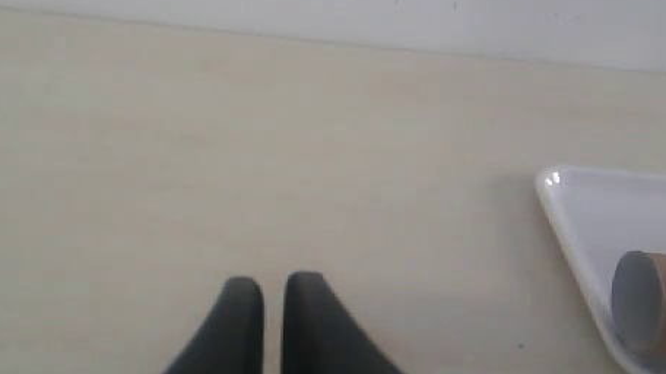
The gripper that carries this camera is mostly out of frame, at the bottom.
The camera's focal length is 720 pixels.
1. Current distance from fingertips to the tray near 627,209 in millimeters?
It measures 426 mm.
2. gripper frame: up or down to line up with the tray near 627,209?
It's down in the gripper's frame.
